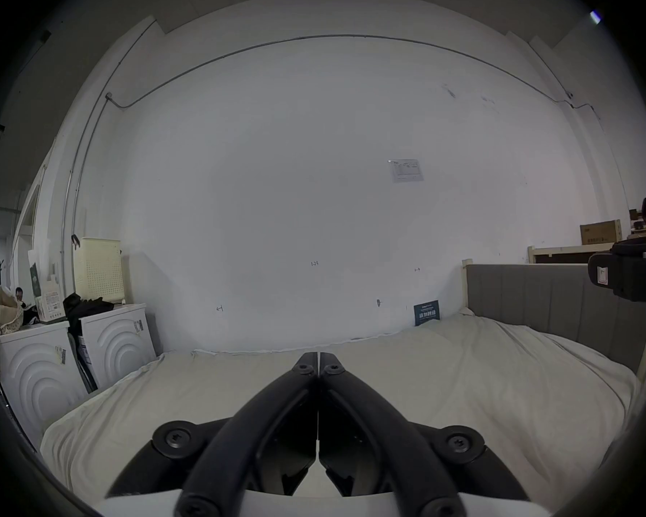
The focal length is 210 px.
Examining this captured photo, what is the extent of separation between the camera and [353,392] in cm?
7.0

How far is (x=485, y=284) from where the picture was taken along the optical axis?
887mm

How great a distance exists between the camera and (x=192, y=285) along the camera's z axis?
119.0 cm

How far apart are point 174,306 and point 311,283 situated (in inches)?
39.25

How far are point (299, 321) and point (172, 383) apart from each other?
77.1 centimetres

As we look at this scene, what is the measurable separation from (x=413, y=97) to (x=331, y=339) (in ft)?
6.17

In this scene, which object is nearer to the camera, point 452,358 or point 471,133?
point 452,358

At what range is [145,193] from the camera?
1.22 metres

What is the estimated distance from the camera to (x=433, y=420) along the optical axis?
1.224 ft

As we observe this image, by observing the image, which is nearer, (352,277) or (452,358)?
(452,358)

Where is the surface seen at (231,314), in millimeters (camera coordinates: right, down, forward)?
(-569, 345, 1177)

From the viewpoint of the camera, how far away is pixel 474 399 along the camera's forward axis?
38.2 centimetres

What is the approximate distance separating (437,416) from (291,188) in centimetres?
127.2

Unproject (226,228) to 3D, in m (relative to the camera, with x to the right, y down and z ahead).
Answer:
(-0.603, -0.192, 1.197)

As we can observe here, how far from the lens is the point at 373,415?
5.5cm

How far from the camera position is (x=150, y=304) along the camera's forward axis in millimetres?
1193

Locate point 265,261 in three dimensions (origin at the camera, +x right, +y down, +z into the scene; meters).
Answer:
(-0.342, 0.020, 1.187)

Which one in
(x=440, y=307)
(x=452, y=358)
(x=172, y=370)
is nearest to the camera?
(x=452, y=358)

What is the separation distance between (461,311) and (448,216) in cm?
62.3

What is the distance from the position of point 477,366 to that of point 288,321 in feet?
3.23

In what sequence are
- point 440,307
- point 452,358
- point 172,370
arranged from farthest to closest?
1. point 440,307
2. point 172,370
3. point 452,358

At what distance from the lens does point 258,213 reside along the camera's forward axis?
3.928ft

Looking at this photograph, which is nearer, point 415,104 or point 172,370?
point 172,370
